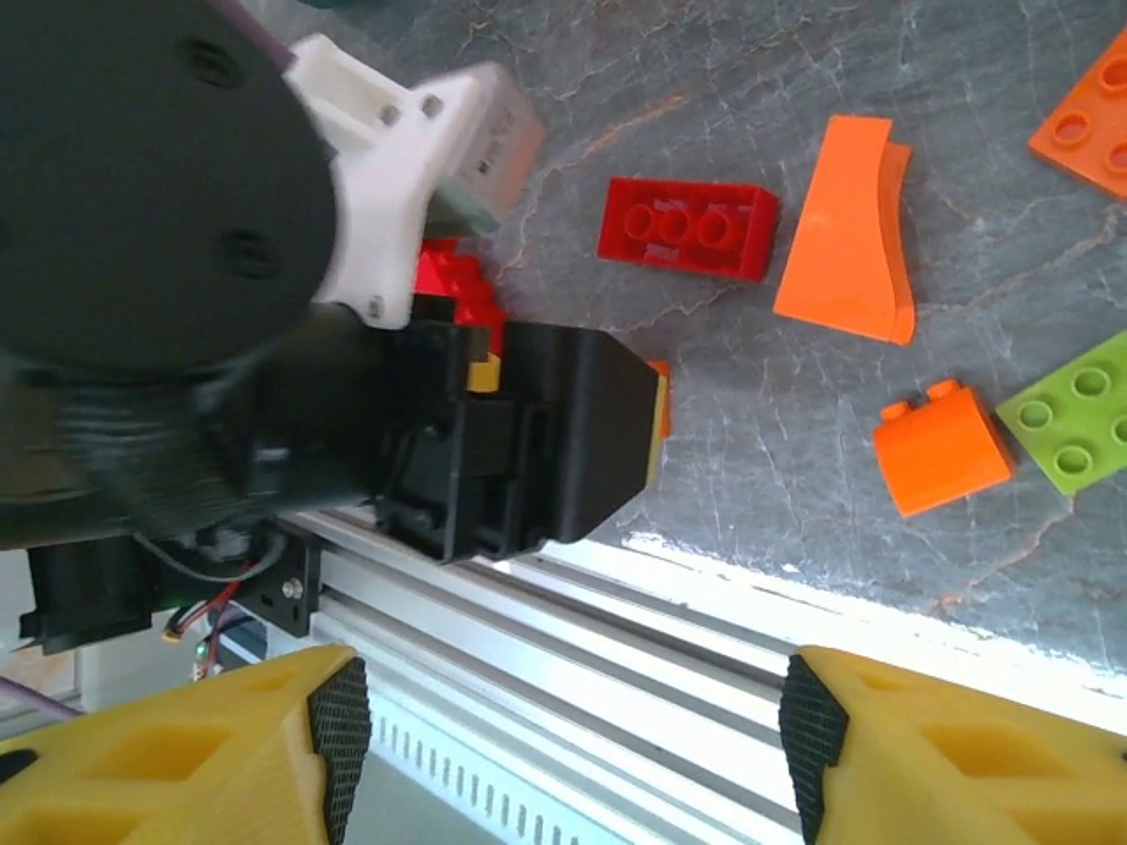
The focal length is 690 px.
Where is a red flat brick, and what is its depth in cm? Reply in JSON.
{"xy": [687, 229], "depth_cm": 26.2}
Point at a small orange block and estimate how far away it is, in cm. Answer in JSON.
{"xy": [942, 449], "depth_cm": 20.2}
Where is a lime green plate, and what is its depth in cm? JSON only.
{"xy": [1075, 416], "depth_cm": 19.7}
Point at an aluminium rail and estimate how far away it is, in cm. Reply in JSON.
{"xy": [705, 650], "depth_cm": 28.5}
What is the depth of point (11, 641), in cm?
35.6
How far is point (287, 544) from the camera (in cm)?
44.8
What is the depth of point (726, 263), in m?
0.250
